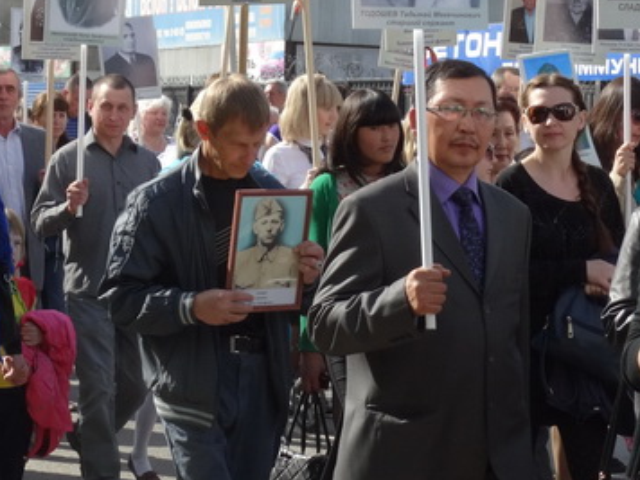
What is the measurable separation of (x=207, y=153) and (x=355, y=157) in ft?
3.05

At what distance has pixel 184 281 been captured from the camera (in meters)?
5.63

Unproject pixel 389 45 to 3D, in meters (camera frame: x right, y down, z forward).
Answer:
(0.48, -1.35, 11.81)

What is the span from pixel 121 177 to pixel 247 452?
3.36 meters

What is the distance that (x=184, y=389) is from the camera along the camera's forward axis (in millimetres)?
5494

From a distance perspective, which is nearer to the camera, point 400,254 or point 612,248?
point 400,254

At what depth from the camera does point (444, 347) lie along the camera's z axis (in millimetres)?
4556

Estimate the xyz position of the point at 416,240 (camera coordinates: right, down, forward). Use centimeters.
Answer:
(26, 0, 466)

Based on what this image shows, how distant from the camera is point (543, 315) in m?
5.93

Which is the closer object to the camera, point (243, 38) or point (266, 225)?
point (266, 225)

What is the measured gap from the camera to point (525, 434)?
4673mm

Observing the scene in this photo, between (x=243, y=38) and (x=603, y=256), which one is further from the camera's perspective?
(x=243, y=38)

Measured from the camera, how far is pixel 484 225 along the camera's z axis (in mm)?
4739

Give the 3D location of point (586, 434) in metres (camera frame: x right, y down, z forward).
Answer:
(0.91, 0.66, 5.95)

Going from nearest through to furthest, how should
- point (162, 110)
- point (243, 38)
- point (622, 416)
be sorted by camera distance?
point (622, 416), point (243, 38), point (162, 110)

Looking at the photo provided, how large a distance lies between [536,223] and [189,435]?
57.8 inches

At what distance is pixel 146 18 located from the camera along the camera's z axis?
1440 cm

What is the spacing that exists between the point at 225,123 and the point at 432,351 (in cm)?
141

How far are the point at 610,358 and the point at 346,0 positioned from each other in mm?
40442

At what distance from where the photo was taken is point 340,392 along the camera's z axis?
6416mm

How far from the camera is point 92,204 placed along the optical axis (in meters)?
8.66

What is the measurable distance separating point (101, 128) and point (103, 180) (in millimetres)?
272

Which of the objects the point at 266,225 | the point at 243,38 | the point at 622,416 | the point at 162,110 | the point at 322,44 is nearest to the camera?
the point at 622,416
